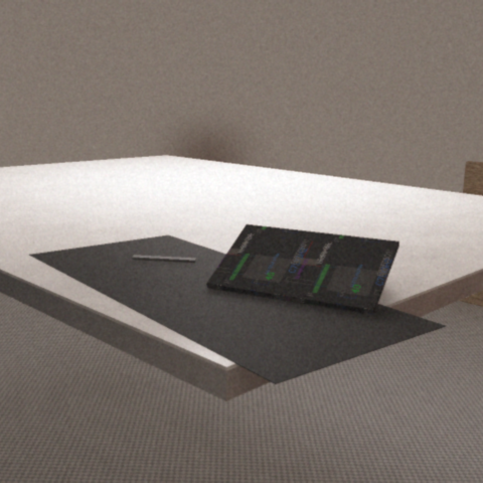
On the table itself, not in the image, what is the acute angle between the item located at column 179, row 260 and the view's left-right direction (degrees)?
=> About 6°.
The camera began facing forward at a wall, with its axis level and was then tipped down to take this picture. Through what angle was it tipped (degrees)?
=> About 13°.
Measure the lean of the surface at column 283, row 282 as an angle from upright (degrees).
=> About 65°.
